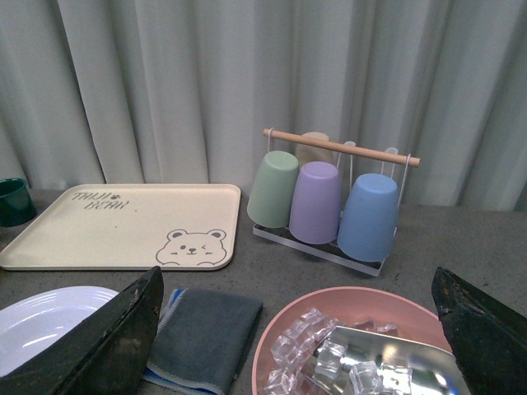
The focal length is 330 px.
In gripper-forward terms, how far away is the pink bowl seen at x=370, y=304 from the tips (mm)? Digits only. 171
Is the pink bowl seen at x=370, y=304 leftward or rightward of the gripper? right
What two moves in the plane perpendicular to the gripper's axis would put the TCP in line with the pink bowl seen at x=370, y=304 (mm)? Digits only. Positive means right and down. (105, 200)
